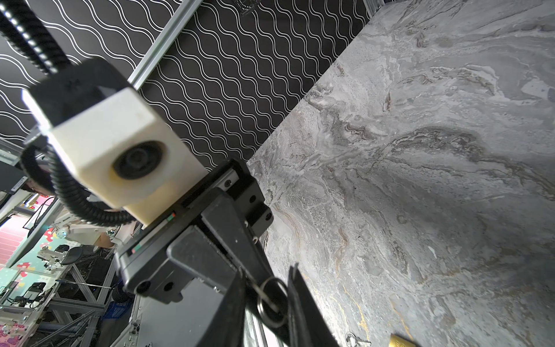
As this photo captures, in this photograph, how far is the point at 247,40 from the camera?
23.09 inches

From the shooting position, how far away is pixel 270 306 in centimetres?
9.6

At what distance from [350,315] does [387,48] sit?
0.561 m

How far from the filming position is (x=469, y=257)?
0.223 metres

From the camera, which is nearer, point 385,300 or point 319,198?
point 385,300

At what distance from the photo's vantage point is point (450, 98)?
0.325 metres

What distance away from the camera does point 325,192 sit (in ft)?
1.323

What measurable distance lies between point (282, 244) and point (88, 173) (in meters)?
0.390

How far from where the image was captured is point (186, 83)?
582 millimetres

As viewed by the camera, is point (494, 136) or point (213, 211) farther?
point (494, 136)

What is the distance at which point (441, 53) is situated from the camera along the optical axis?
380mm

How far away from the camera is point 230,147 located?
720mm

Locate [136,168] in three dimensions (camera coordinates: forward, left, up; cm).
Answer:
(7.8, 5.2, 0.0)

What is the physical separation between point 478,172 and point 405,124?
0.131 meters

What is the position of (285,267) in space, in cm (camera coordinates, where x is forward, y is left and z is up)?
(37.9, -3.4, -18.1)

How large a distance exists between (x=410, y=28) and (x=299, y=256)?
22.33 inches

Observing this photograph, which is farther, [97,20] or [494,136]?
[97,20]

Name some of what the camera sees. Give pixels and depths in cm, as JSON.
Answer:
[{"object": "small silver key", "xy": [262, 305], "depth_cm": 9.7}]
